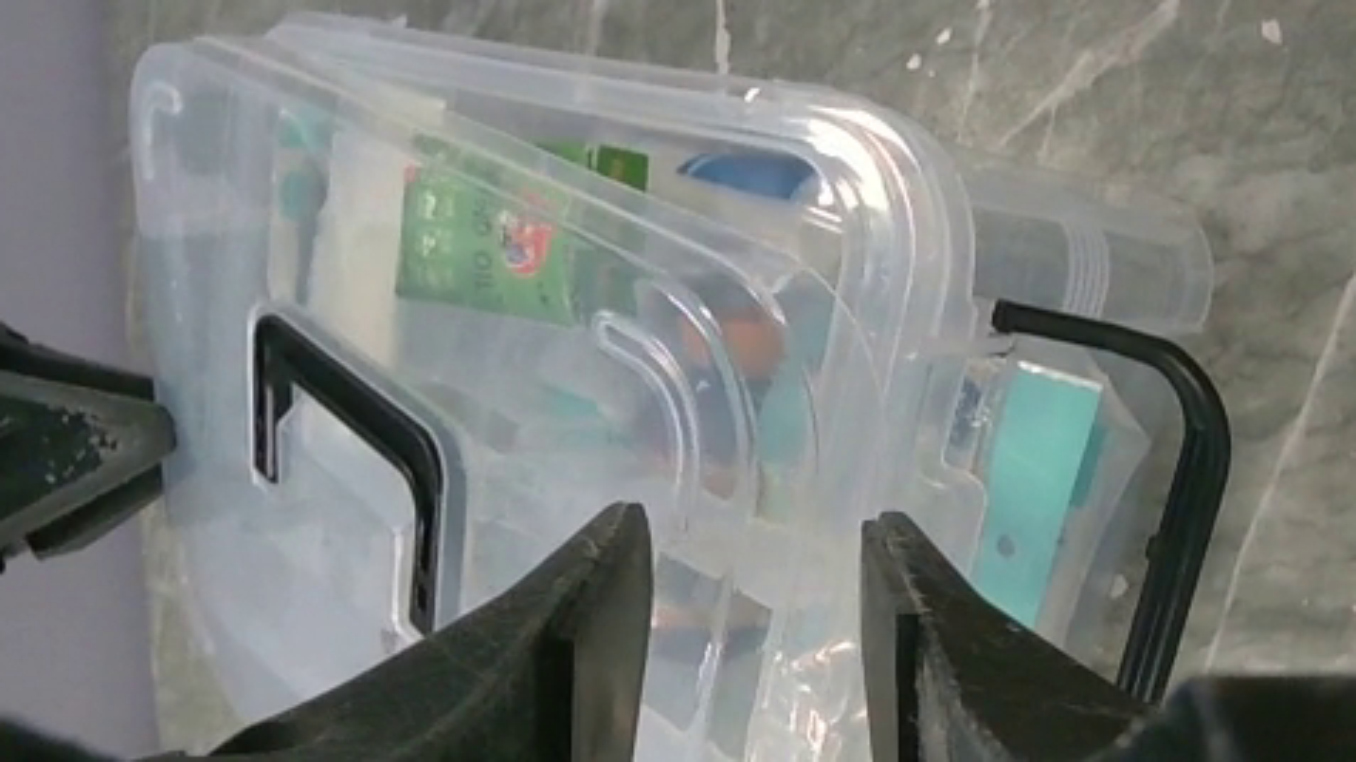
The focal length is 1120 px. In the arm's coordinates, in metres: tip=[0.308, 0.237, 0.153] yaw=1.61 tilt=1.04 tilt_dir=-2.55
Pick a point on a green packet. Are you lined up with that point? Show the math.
Green packet: at (490, 254)
Where the gripper would land, going straight down: (849, 508)
Error right in the image ≈ -0.087 m
Error up in the image ≈ 0.039 m
Image right, in the arm's axes = (cos(yaw), sin(yaw)) = (cos(1.61), sin(1.61)) = (-0.039, 0.999)
Image up, in the arm's axes = (-sin(yaw), cos(yaw)) = (-0.999, -0.039)
Move = error right × image right + error up × image up = -0.087 × (-0.039, 0.999) + 0.039 × (-0.999, -0.039) = (-0.036, -0.088) m
New position = tip + move = (0.308, 0.237) + (-0.036, -0.088) = (0.272, 0.149) m
Length of the move = √((-0.036)² + (-0.088)²) = 0.095 m
Lined up (within 0.02 m)? 0.095 ≥ 0.02, so no
